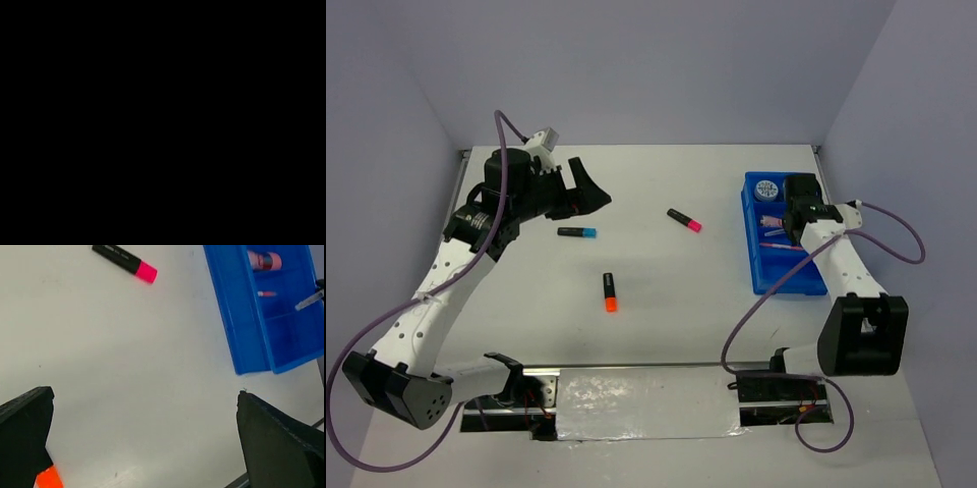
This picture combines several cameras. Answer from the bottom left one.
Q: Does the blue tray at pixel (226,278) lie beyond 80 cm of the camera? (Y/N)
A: N
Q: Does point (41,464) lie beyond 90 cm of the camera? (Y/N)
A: N
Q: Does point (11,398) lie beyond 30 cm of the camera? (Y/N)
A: Y
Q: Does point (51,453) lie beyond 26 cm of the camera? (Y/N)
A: Y
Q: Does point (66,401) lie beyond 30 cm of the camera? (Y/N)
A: Y
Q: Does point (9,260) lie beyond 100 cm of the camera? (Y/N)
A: N
